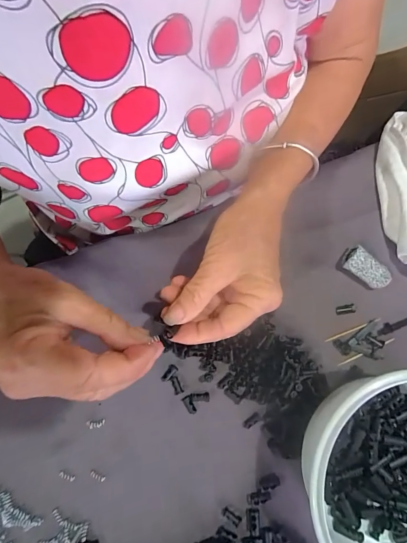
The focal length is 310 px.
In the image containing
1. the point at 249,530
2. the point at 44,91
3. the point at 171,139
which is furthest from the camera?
the point at 249,530

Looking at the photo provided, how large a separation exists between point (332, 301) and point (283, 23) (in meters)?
0.224

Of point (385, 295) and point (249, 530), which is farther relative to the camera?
point (385, 295)

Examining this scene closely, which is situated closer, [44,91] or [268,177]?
[44,91]

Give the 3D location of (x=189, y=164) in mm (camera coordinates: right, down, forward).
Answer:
(-10, -81, 243)

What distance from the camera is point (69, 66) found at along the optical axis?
0.538ft

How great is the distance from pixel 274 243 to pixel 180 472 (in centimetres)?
22.0

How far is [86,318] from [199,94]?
0.156m

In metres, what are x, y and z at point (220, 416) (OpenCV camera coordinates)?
(0.016, 0.135, 0.283)

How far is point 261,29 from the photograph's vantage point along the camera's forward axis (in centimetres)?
18.9

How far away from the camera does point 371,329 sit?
11.58 inches

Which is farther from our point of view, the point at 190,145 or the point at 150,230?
the point at 150,230

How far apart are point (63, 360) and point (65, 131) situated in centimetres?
13.5

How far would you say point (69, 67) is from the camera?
16.4 cm

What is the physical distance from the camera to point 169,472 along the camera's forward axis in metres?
0.274

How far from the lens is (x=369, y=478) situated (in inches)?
9.68

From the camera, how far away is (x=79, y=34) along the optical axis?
153 mm

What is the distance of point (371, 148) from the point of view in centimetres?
34.0

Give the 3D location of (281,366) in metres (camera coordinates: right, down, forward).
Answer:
(0.072, 0.087, 0.279)

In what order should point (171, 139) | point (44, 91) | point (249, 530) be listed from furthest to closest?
1. point (249, 530)
2. point (171, 139)
3. point (44, 91)

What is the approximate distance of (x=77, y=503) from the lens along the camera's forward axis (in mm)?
264

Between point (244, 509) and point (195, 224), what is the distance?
26.6 centimetres

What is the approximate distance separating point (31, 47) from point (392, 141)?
0.326 meters
